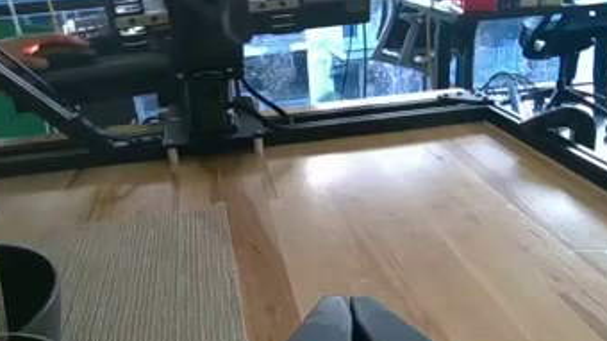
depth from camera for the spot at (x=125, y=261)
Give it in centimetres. About 48.7cm.
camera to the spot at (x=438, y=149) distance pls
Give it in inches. About 27.6in.
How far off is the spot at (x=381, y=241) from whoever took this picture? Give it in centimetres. About 49.0cm.
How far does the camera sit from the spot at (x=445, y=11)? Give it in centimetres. About 257.5cm.
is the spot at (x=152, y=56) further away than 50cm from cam Yes.
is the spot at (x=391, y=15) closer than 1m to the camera No.
